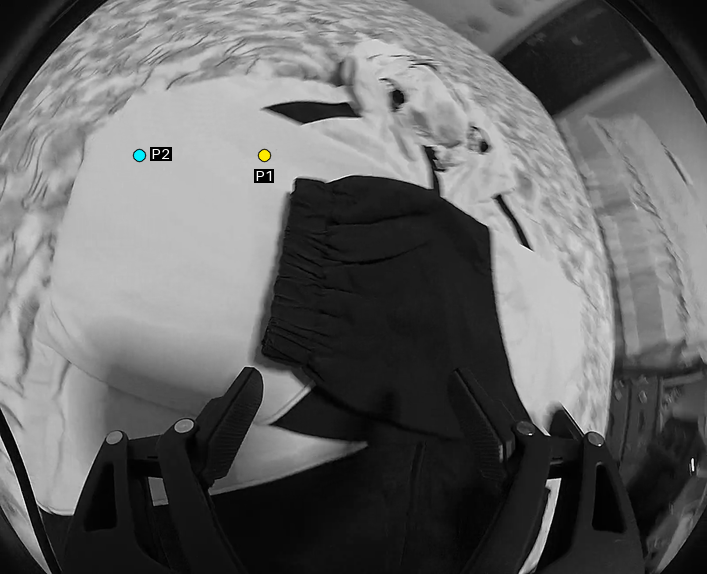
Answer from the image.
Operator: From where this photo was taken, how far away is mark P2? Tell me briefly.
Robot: Roughly 125 millimeters from the viewpoint.
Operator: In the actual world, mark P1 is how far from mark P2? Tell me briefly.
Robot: 96 millimeters or so.
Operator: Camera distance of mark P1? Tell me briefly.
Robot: Roughly 165 millimeters.
